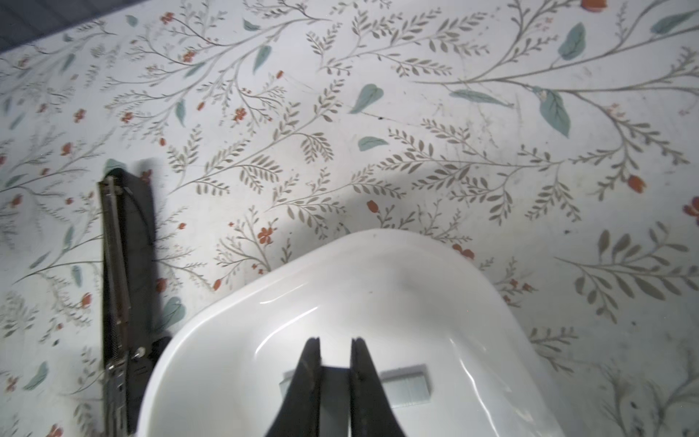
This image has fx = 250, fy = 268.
how far away is the spot at pixel (47,248) from the camera in this shot
I need it in cm. 24.1 cm.
The staple strip near (406,384) — depth? I need it in cm. 14.2 cm.
Checking: how far is the spot at pixel (234,310) from my camera right now? I need it in cm. 11.7 cm.
